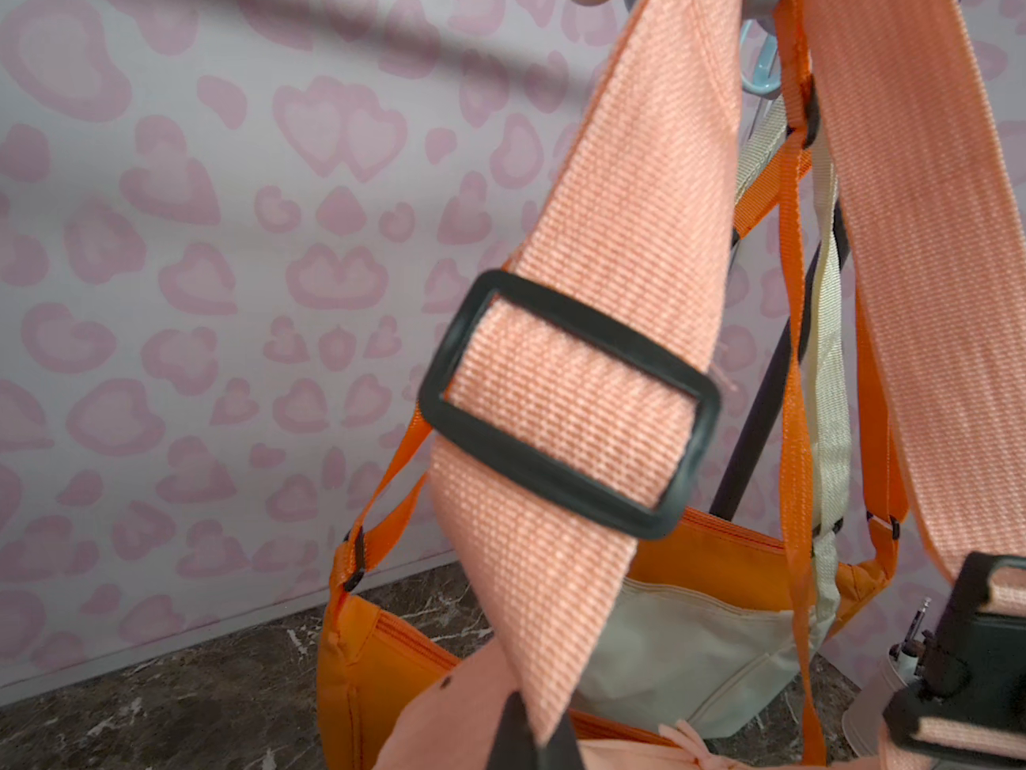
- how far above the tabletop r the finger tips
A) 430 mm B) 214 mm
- A) 430 mm
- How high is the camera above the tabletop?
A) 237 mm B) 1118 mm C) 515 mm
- C) 515 mm
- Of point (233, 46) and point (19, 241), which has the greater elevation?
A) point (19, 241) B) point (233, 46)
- B) point (233, 46)
